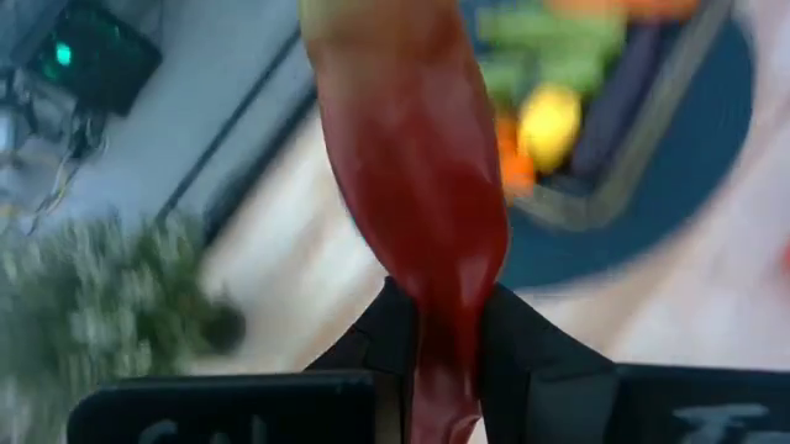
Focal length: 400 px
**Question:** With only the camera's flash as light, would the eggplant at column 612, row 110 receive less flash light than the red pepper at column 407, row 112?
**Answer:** yes

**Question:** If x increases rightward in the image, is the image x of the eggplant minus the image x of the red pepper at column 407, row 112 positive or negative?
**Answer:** positive

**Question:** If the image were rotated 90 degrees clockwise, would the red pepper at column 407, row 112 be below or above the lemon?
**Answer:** above

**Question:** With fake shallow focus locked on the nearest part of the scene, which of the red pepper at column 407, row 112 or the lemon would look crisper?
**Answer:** the red pepper

